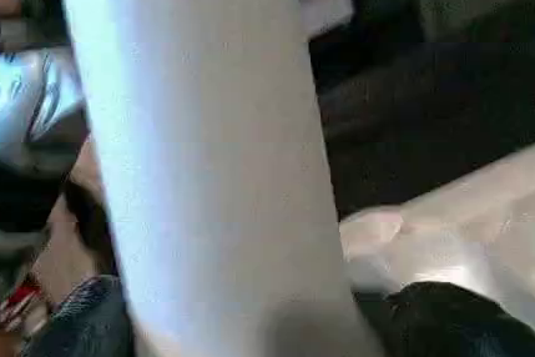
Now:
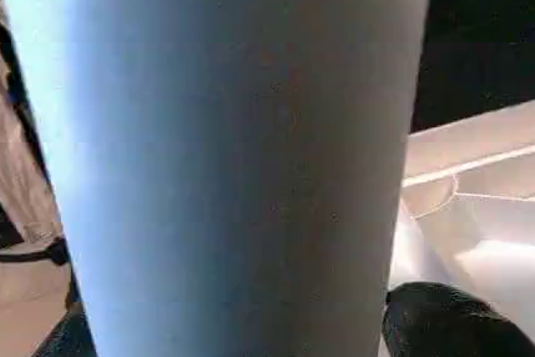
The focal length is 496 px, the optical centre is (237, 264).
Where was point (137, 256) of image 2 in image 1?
[259, 116]
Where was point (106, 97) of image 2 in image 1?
[235, 14]
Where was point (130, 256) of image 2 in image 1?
[254, 119]
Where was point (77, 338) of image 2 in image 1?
on the gripper
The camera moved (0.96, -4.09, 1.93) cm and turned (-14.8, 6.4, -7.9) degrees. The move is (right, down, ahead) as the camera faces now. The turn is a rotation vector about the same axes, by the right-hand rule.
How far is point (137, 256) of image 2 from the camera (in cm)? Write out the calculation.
In image 1: (259, 116)
Lens distortion: small
Corrected for the turn = (259, 116) rotated by (14.8, -6.4, 7.9) degrees = (235, -37)
Shift in y = -37 − 256 = -293 px
Pixels from centre = -37 − 264 = -301 px
Depth = (focal length × move down − pixels from centre × move ahead) / shift = (496 × (-4.09) − (-301) × 1.93) / (-293) = (-2028.64 − (-580.93)) / (-293) = -1447.71 / (-293) = 4.9 cm
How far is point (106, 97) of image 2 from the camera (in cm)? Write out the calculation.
In image 1: (235, 14)
Lens distortion: small
Corrected for the turn = (235, 14) rotated by (14.8, -6.4, 7.9) degrees = (225, -178)
Shift in y = -178 − 97 = -275 px
Pixels from centre = -178 − 264 = -442 px
Depth = (focal length × move down − pixels from centre × move ahead) / shift = (496 × (-4.09) − (-442) × 1.93) / (-275) = (-2028.64 − (-853.06)) / (-275) = -1175.58 / (-275) = 4.3 cm
